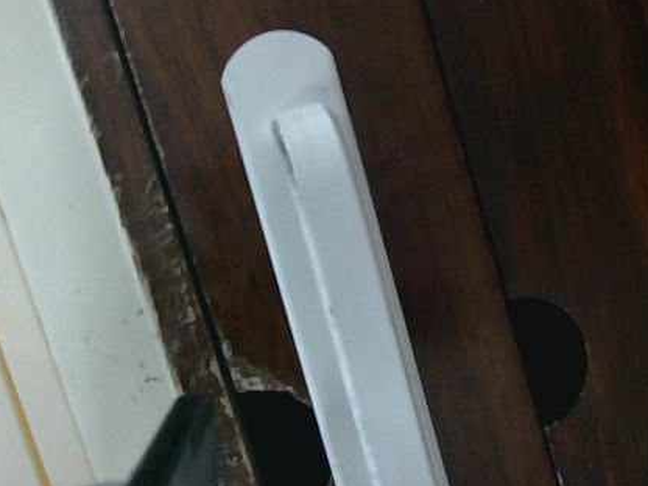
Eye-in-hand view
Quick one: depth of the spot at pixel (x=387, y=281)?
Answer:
6.9in
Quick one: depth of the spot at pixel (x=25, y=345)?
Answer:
7.8in
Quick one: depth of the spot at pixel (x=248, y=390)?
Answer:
7.8in
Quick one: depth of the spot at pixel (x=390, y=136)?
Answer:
7.8in
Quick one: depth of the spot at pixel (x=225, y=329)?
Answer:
7.8in
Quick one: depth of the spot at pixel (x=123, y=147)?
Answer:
7.5in
